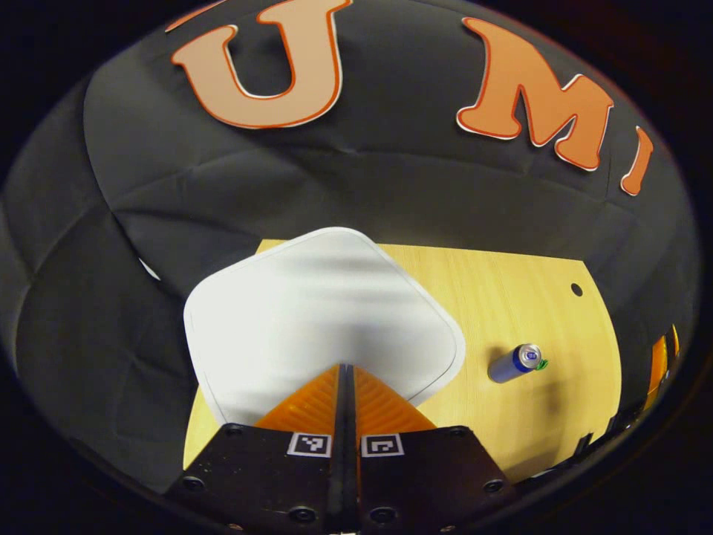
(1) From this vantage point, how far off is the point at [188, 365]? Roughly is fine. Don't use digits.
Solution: fifty-five centimetres
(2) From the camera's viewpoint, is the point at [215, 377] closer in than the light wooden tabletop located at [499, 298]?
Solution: yes
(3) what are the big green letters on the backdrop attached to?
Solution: the letters are orange, not green, and they're on black fabric
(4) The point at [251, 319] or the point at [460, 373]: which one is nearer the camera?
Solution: the point at [251, 319]
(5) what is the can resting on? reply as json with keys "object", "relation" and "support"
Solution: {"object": "can", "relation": "on", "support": "wooden table"}
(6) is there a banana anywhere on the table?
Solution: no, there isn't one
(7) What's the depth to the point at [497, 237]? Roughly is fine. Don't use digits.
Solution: fifty-five centimetres
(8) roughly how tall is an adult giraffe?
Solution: about 4.5 to 5.5 metres
